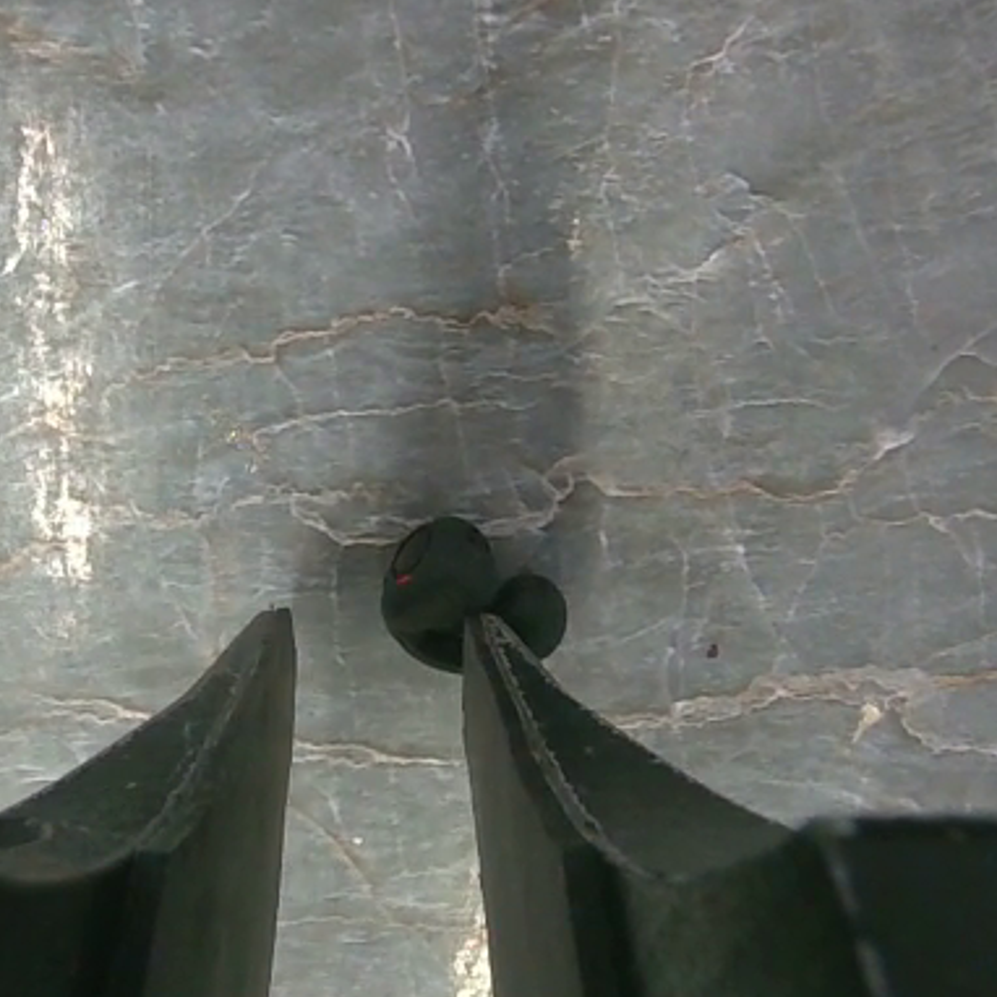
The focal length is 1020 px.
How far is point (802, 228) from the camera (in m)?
0.138
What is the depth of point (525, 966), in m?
0.086
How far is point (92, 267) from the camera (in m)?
0.142
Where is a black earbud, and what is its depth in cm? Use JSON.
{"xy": [439, 575], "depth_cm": 14.9}
